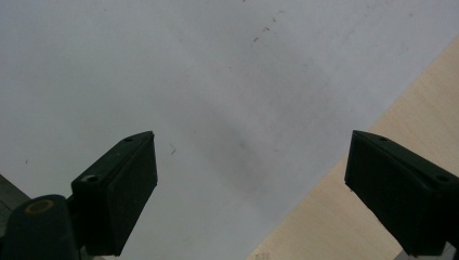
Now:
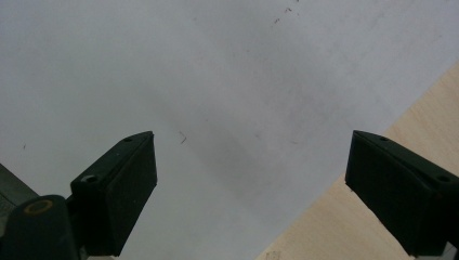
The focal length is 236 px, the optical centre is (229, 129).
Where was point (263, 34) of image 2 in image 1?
[244, 51]
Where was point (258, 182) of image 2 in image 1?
[243, 188]
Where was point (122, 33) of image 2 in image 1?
[115, 54]
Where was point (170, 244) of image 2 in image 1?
[163, 248]
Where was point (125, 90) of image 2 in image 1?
[118, 106]
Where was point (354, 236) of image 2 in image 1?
[338, 236]
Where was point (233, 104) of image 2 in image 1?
[218, 116]
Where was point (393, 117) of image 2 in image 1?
[367, 124]
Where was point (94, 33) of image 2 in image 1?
[89, 55]
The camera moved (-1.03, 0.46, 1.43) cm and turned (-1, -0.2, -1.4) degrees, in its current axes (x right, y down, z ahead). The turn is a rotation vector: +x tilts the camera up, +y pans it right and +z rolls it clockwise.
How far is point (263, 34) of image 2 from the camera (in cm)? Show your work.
Same point in image 1: (244, 51)
Lens distortion: small
Corrected for the turn = (244, 51) rotated by (1, 0.2, 1.4) degrees = (247, 47)
Disparity in x = 247 - 263 = -16 px
Pixels from centre = 247 - 229 = 18 px
Depth = (focal length * move right - pixels from centre * move ahead) / disparity = (236 * (-1.03) - 18 * 1.43) / (-16) = (-243.08 - 25.74) / (-16) = -268.82 / (-16) = 16.8 cm
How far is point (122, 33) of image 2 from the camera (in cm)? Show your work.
Same point in image 1: (115, 54)
Lens distortion: small
Corrected for the turn = (115, 54) rotated by (1, 0.2, 1.4) degrees = (117, 47)
Disparity in y = 47 - 33 = 14 px
Pixels from centre = 47 - 129 = -82 px
Depth = (focal length * move down - pixels from centre * move ahead) / disparity = (236 * 0.46 - (-82) * 1.43) / 14 = (108.56 - (-117.26)) / 14 = 225.82 / 14 = 16.1 cm
